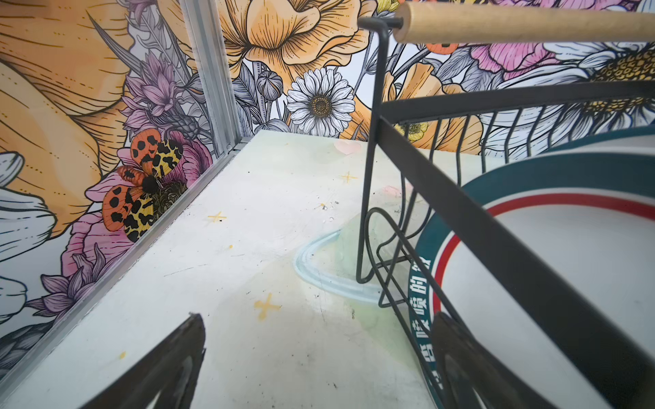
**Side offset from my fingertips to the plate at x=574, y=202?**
13 cm right

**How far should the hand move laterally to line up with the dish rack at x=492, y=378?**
5 cm right

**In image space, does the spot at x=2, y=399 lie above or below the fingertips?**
below

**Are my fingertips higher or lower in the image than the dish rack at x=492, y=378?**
higher

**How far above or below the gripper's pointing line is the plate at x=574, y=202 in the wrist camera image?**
3 cm up

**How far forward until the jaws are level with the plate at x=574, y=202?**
4 cm

